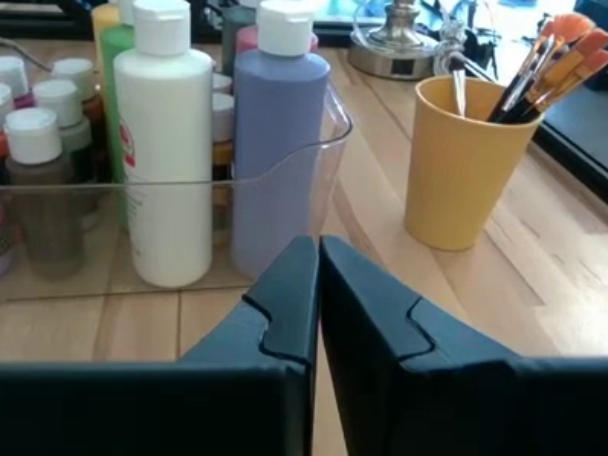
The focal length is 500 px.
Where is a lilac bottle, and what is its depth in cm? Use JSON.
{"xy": [280, 72], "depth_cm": 24.3}
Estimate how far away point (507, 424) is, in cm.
3.8
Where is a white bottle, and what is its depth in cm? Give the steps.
Position in the image: (162, 71)
Opposite edges: (122, 142), (210, 142)
Span in the image = 210 − 122 = 88 px
Real span ≈ 4.4 cm
Depth = focal length × real span ÷ span in the image = 500 × 4.4 ÷ 88 = 25.0 cm
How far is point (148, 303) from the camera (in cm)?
29.4
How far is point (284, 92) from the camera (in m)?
0.242
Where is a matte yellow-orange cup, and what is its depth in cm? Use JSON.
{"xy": [468, 150], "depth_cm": 30.2}
